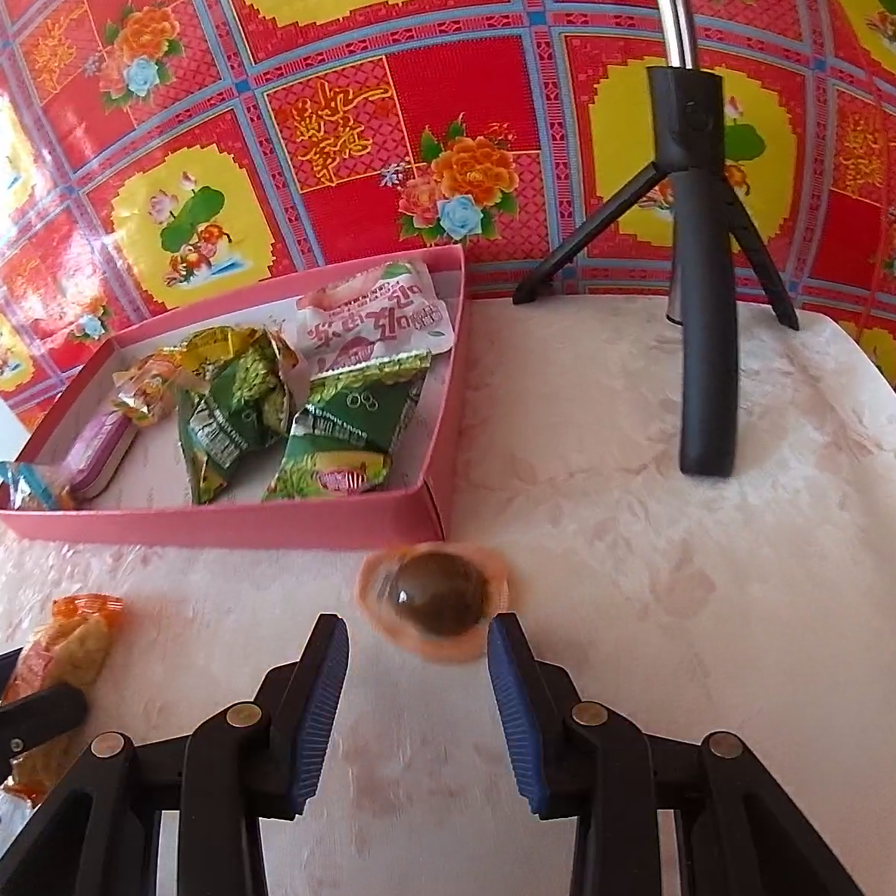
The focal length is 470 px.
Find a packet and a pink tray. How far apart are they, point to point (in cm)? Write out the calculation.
Packet: pixel (358, 409), depth ~ 15.2 cm
Pink tray: pixel (404, 515), depth ~ 13.3 cm
Difference across the image ~ 3.8 cm
Depth difference = 15.2 - 13.3 = 1.9 cm
Straight-line distance = sqrt(difference across the image**2 + depth difference**2) = sqrt(3.8**2 + 1.9**2) = 4.2 cm
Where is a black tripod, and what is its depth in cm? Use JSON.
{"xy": [711, 338], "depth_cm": 12.9}
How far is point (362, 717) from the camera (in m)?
0.122
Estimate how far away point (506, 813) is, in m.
0.098
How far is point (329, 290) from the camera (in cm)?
21.9
